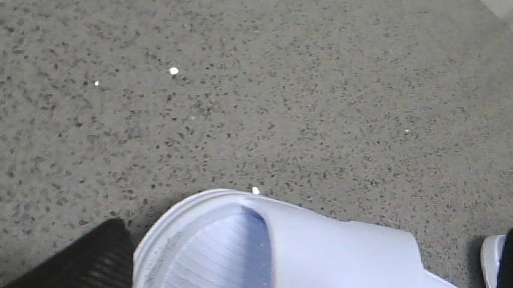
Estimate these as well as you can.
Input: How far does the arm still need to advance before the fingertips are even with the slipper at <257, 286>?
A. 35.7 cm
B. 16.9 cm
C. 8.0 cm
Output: C.
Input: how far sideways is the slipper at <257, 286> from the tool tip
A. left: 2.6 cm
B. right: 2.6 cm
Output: A.
